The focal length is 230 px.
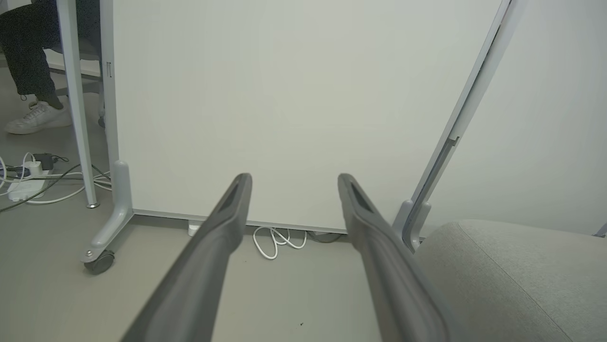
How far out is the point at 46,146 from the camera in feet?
3.553

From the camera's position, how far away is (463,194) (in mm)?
890

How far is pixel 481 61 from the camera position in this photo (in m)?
0.677

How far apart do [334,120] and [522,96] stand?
2.080ft

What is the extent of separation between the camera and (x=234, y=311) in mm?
596

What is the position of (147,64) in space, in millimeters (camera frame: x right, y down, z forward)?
(-395, -249, 571)

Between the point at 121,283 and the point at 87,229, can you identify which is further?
the point at 87,229

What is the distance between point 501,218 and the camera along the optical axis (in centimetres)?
96.8

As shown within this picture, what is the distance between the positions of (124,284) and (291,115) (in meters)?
0.639

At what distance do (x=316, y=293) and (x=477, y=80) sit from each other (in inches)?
32.46

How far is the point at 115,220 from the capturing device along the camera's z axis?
26.49 inches

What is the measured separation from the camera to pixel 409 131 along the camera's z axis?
0.743 meters

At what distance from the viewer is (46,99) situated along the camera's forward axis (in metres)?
1.207

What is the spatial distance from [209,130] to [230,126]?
61mm

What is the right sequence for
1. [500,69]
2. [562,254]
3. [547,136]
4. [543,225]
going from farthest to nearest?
[543,225], [547,136], [500,69], [562,254]

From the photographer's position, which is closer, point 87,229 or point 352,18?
point 352,18

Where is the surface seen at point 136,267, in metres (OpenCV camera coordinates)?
(-0.475, 0.297, 0.640)

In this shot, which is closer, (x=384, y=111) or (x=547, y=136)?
(x=384, y=111)

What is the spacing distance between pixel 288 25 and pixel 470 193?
88.9 centimetres

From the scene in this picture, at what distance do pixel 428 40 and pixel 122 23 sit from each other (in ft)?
2.565

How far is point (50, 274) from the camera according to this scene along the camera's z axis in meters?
0.557

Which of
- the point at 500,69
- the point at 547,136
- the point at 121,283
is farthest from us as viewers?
the point at 547,136

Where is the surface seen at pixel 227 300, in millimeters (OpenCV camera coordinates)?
(-204, 369, 612)
